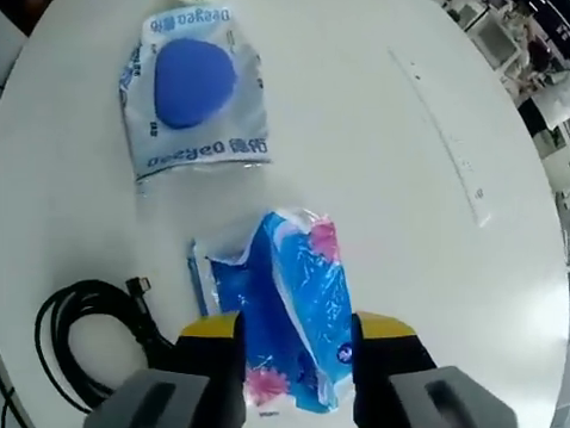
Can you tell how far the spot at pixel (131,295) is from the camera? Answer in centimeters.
Along the camera's viewing axis, the spot at pixel (131,295) is 14 centimeters out.
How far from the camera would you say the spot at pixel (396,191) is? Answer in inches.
The spot at pixel (396,191) sits 9 inches from the camera.
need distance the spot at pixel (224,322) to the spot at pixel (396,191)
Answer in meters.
The estimated distance from the spot at pixel (396,191) to the spot at pixel (224,322) is 0.20 meters.
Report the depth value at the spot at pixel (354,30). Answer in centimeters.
Looking through the camera, the spot at pixel (354,30) is about 30 centimeters away.
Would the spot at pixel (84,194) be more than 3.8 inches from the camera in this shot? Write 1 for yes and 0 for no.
1
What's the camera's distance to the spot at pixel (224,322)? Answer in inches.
In camera coordinates, the spot at pixel (224,322) has a depth of 4 inches.
